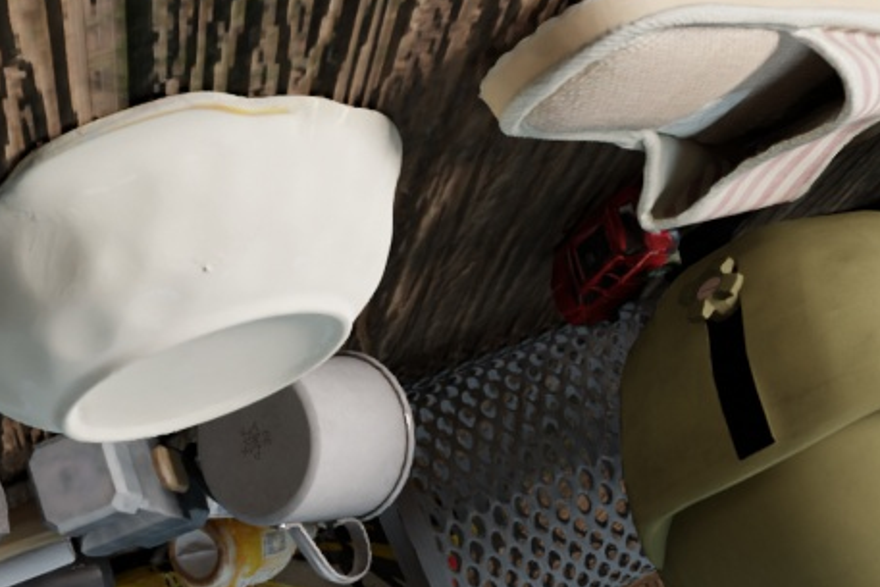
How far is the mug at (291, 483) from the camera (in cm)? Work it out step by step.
Endpoints: (339, 352), (339, 585)
Real size ≈ 11.1 cm
Size in the image = 585 − 352 = 233 px
Focal length ≈ 1770 px
Depth = focal length × real size ÷ size in the image = 1770 × 11.1 ÷ 233 = 84.3 cm
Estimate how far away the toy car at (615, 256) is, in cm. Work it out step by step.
Endpoints: (564, 321), (674, 230)
Real size ≈ 6.6 cm
Size in the image = √((674 − 564)² + (321 − 230)²) = 143 px
Depth = focal length × real size ÷ size in the image = 1770 × 6.6 ÷ 143 = 81.7 cm
